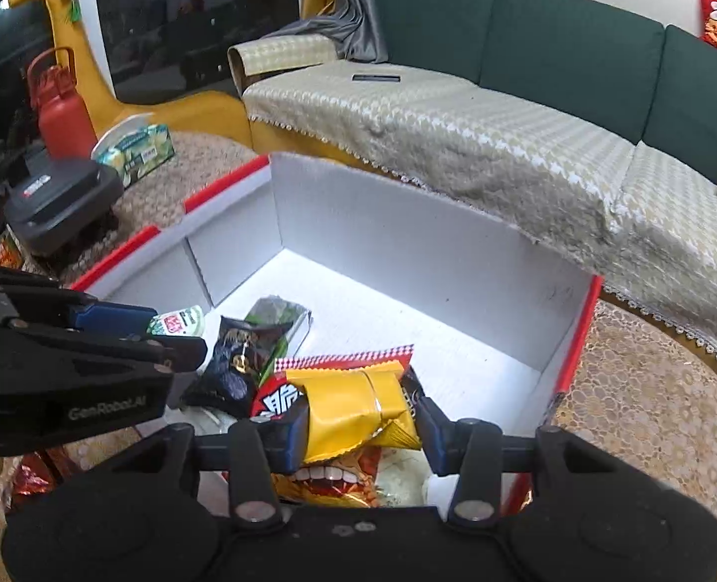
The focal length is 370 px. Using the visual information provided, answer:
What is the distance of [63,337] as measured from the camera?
0.10 meters

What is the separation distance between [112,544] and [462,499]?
6.1 centimetres

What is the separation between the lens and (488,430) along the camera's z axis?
9.0 cm

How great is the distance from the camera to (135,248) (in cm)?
22.7

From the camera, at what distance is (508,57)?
106.6 centimetres

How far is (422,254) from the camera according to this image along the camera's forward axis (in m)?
0.27

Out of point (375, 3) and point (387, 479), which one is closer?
point (387, 479)

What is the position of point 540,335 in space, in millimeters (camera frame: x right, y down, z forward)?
(127, 29, 237)

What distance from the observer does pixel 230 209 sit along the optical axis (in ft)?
0.95

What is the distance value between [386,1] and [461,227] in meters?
1.57

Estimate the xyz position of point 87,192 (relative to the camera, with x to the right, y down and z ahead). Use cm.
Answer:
(-33.5, -12.8, 35.8)

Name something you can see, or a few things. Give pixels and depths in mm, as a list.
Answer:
- yellow pouch (355, 413): 129 mm

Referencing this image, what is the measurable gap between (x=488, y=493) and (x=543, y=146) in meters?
0.83

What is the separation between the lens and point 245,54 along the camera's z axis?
3.732 feet

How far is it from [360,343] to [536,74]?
1261mm

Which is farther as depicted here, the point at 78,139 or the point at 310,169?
the point at 78,139

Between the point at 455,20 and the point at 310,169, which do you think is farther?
the point at 455,20

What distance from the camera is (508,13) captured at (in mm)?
980
